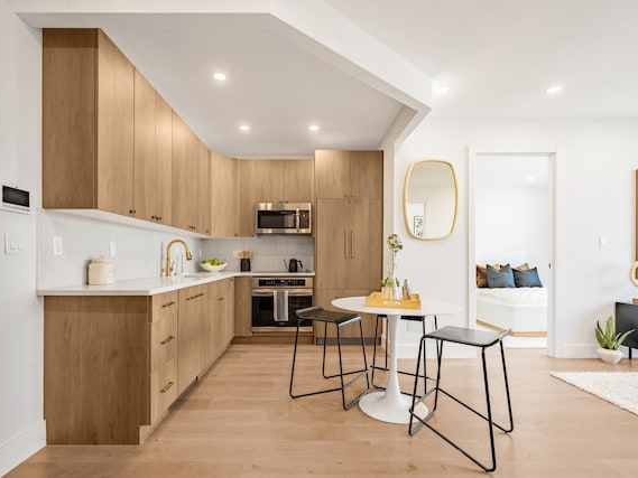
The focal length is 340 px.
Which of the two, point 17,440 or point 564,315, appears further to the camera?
point 564,315

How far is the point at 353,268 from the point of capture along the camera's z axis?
4.10 meters

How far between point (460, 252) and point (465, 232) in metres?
0.23

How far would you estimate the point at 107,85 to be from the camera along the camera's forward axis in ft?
6.79

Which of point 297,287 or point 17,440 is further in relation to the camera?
point 297,287

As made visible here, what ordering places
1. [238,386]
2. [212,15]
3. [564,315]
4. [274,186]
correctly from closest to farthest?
[212,15] < [238,386] < [564,315] < [274,186]

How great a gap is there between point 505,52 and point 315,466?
2.93 metres

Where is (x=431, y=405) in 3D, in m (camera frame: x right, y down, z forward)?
(0.82, 1.21, 2.47)

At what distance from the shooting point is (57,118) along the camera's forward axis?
6.58ft

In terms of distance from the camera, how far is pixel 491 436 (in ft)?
5.55

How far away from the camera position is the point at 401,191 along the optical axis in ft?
12.3

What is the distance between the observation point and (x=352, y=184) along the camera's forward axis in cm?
416

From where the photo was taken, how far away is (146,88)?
2529mm

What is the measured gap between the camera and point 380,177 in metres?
4.15

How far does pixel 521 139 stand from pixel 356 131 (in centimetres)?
182

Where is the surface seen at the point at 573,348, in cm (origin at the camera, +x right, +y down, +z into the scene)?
(276, 119, 362)

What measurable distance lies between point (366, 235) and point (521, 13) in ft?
8.40

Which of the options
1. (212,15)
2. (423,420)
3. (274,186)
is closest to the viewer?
(212,15)

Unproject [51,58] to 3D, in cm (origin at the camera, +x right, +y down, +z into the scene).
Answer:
(-150, -101, 200)

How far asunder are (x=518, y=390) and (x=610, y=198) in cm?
247

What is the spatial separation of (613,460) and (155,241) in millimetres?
3800

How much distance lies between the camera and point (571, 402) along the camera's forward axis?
2530mm

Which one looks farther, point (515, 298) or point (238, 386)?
point (515, 298)
